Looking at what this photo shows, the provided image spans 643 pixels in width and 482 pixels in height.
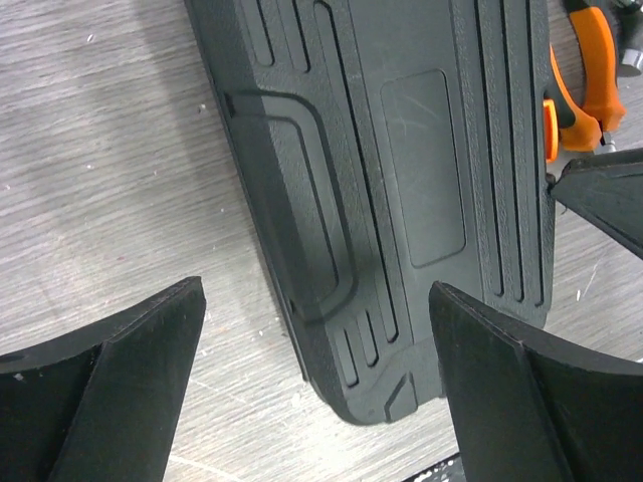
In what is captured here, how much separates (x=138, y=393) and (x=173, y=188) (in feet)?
0.414

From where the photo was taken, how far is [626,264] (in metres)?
0.317

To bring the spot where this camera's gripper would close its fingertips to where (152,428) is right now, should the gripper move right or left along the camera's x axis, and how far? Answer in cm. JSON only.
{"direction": "left", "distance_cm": 4.3}

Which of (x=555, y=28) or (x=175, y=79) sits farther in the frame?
(x=555, y=28)

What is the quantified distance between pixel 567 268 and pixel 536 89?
18.3cm

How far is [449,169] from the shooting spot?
0.168m

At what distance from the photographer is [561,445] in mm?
69

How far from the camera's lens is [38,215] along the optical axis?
0.607 ft

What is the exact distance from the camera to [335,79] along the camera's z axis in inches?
5.62

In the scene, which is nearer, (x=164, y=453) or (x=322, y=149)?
(x=164, y=453)

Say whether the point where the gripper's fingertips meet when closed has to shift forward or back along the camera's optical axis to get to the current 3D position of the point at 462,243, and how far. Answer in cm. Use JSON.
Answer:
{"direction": "forward", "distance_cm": 3.1}

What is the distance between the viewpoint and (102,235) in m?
0.196

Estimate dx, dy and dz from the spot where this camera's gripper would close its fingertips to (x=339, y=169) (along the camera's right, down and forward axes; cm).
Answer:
(0.9, -4.5, 0.4)

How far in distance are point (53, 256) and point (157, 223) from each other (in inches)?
2.01

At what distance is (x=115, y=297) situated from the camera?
20.6 cm

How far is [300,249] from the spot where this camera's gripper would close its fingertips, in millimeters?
18

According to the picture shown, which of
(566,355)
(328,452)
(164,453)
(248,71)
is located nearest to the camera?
(566,355)

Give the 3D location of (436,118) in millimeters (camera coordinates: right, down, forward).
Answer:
(46, -50, 159)

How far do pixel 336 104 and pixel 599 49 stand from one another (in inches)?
7.81

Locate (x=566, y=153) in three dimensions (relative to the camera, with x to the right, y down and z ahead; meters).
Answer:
(0.167, -0.061, 0.266)

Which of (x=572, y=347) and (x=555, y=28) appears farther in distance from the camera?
(x=555, y=28)

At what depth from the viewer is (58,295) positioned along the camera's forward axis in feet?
0.648

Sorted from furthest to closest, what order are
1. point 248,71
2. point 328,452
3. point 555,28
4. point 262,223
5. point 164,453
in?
1. point 328,452
2. point 555,28
3. point 262,223
4. point 248,71
5. point 164,453

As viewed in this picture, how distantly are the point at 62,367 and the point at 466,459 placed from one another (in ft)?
0.343

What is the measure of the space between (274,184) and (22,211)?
0.416 feet

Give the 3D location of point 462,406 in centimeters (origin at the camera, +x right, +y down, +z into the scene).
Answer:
(4.1, 4.8, 11.4)

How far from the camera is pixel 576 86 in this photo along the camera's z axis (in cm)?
25.4
